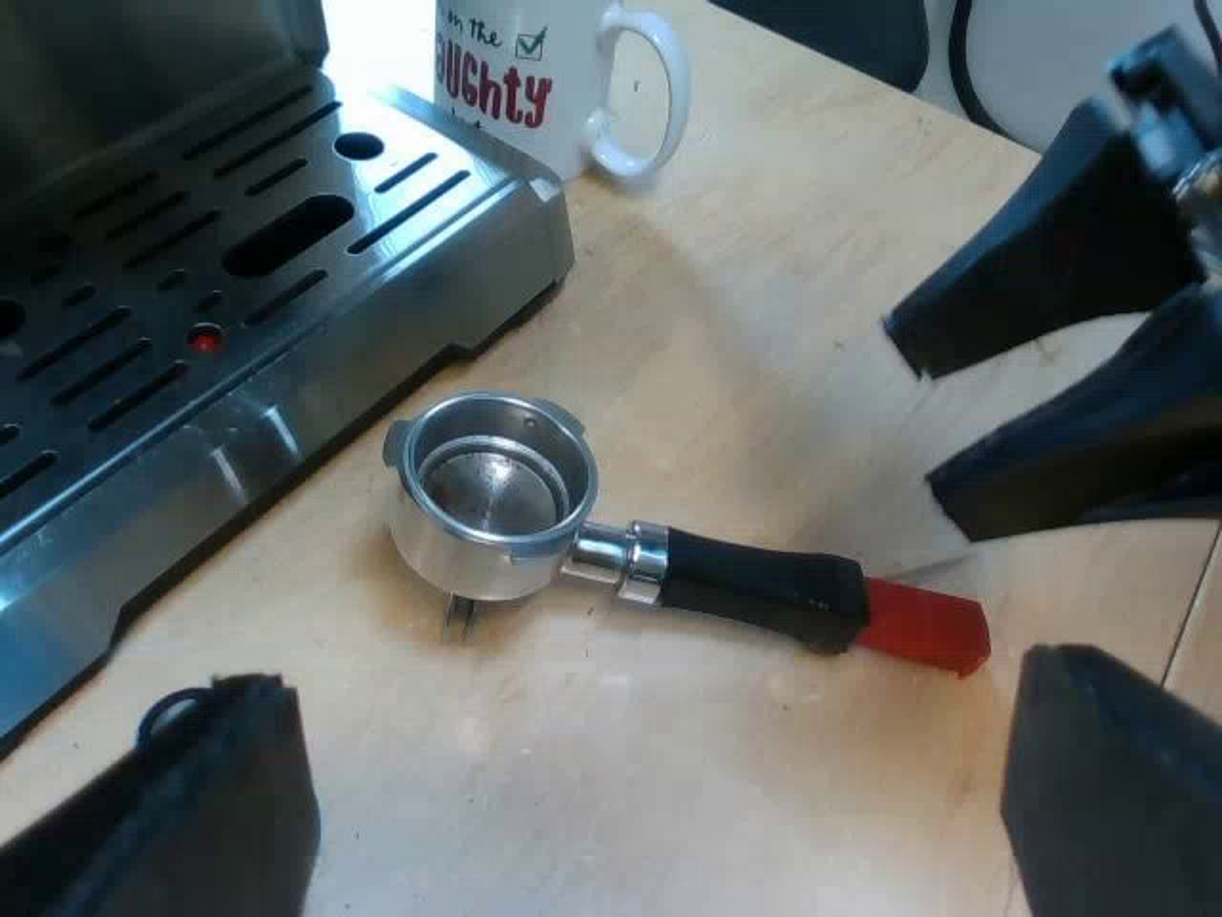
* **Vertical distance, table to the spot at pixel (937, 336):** 0.134m
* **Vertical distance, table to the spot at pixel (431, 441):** 0.059m
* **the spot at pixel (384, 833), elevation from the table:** 0.000m
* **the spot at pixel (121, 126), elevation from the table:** 0.064m
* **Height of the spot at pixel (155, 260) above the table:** 0.056m
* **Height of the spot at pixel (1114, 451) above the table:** 0.164m
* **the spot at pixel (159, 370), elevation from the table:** 0.056m
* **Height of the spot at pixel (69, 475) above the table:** 0.057m
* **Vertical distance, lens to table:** 0.327m
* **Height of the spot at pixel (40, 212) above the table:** 0.057m
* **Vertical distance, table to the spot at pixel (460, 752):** 0.000m
